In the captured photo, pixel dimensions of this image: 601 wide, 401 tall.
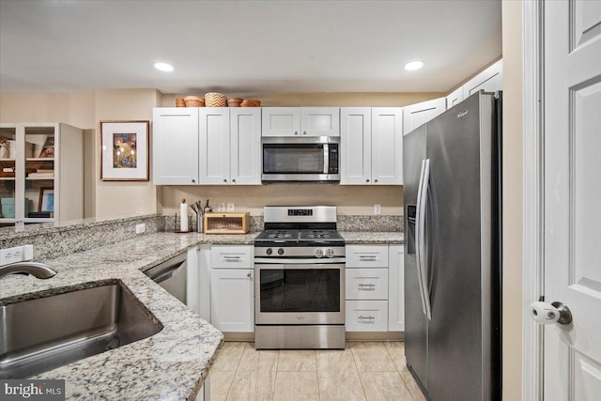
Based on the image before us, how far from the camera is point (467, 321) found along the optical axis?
131 cm

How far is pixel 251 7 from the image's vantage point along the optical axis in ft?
5.79

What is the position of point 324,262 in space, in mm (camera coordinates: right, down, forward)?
(204, 529, 2490)

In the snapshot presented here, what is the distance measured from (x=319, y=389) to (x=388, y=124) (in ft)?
7.65

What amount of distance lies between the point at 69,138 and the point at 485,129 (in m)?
3.75

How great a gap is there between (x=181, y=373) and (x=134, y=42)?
2.41 metres

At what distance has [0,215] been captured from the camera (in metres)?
3.05

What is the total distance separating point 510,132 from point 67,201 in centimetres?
382

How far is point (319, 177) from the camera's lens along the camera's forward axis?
9.30ft

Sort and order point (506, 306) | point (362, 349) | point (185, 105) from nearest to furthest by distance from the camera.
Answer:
point (506, 306), point (362, 349), point (185, 105)

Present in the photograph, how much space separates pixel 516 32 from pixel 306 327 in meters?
2.32

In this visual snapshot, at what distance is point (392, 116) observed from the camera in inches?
113

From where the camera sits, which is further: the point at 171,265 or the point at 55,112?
the point at 55,112

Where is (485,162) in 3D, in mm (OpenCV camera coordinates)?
(755, -154, 1194)

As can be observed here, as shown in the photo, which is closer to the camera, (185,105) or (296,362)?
(296,362)

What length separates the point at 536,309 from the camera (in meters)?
0.85

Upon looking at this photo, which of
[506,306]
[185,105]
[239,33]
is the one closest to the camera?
[506,306]

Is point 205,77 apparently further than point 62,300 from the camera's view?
Yes

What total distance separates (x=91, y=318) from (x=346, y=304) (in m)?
1.92

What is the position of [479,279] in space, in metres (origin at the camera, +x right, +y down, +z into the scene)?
(0.75, 0.33, 1.22)

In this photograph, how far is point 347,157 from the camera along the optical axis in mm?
2887

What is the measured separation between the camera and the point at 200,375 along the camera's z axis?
0.57 m

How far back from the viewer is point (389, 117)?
9.40 ft
